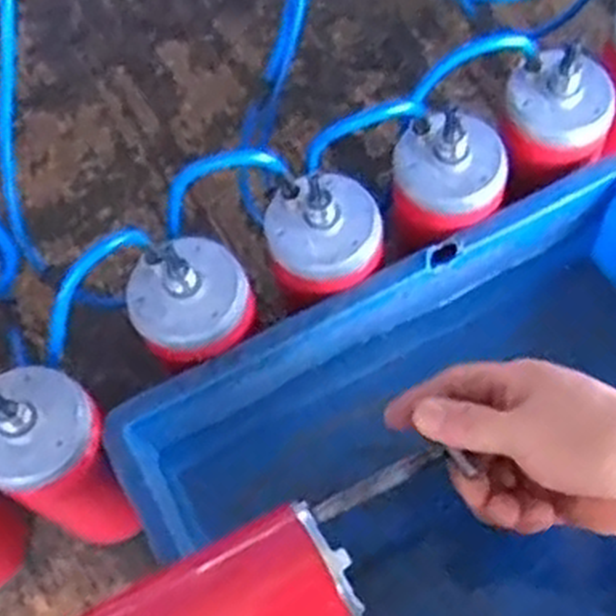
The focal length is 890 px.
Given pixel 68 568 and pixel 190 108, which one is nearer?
pixel 68 568

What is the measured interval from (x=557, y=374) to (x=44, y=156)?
55.5cm

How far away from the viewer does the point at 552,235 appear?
0.641 m

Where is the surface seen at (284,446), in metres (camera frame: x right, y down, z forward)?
(-0.016, 0.100, 0.639)

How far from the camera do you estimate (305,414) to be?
0.647m

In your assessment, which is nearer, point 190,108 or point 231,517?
point 231,517

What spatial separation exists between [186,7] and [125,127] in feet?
0.511

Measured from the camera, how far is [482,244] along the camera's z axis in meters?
0.591

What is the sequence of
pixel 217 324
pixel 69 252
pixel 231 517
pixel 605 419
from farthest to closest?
pixel 69 252 → pixel 231 517 → pixel 217 324 → pixel 605 419

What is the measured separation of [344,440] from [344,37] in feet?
1.319

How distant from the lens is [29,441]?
0.531 meters

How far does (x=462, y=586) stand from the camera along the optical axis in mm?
637

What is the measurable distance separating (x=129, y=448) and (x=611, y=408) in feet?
0.939

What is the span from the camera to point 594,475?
431mm

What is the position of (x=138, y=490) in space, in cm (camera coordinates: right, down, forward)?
(-10.2, 11.0, 54.2)

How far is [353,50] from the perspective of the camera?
853 mm

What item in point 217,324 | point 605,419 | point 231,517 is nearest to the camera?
point 605,419

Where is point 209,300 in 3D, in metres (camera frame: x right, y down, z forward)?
(-0.060, -0.004, 0.556)

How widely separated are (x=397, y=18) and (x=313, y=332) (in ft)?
1.369

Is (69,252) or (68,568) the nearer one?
(68,568)

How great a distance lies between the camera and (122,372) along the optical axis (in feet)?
2.485

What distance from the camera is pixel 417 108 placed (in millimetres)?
568

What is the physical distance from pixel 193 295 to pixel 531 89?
266 millimetres
